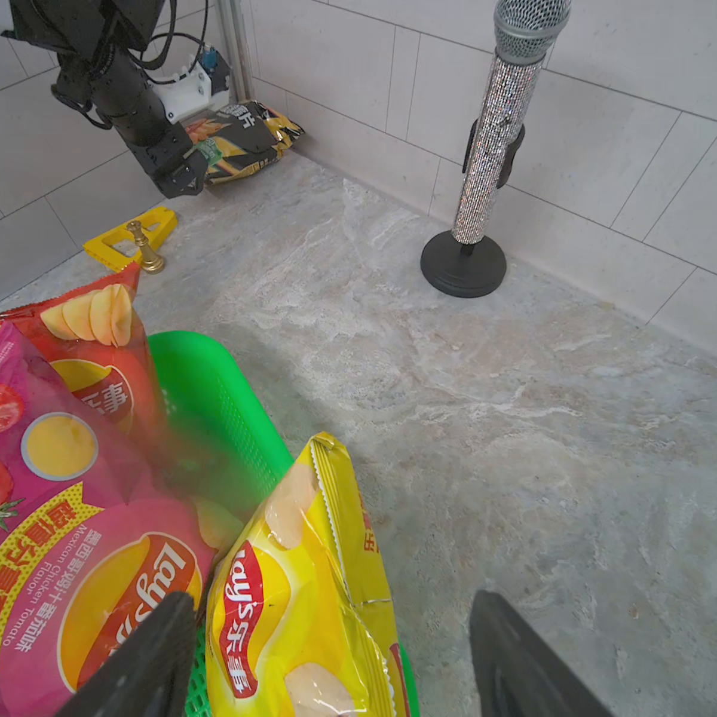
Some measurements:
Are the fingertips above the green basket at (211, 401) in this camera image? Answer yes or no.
no
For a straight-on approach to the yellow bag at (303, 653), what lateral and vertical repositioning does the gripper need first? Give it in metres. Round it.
left 0.01; down 0.11
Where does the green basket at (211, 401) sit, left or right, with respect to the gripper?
left
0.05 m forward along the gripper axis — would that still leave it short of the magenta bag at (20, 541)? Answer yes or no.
yes
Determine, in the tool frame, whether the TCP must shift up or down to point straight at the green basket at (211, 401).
down
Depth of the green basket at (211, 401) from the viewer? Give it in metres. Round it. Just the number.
0.39
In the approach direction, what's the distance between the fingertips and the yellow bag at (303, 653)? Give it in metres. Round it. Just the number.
0.06
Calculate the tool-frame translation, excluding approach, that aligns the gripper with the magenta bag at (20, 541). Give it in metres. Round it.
left 0.18; down 0.09
